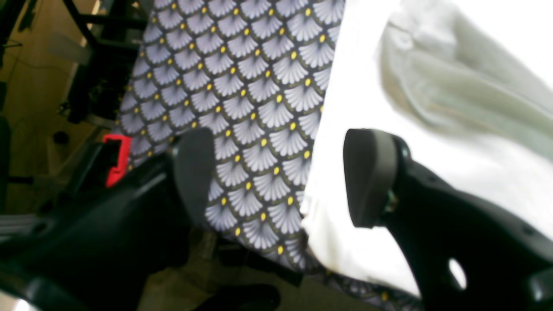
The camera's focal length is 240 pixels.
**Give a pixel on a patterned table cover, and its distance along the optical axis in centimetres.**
<242, 86>, 21.6 cm

